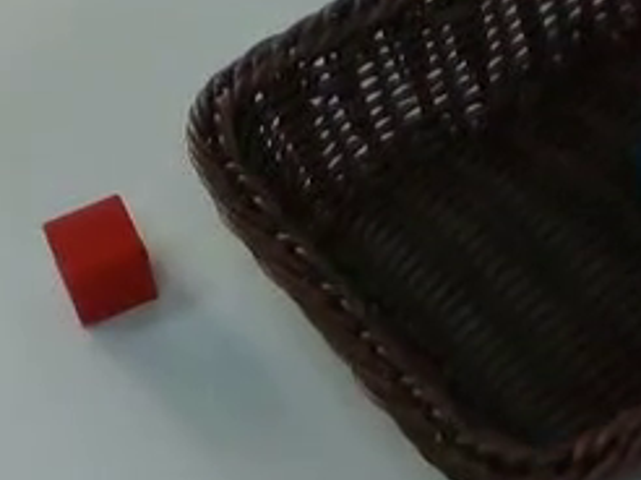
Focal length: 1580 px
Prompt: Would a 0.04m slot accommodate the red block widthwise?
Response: Yes

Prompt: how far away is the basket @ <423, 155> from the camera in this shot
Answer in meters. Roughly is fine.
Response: 0.57m

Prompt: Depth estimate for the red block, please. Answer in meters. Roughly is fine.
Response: 0.54m

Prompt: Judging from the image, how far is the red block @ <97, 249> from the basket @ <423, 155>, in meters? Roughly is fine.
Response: 0.12m

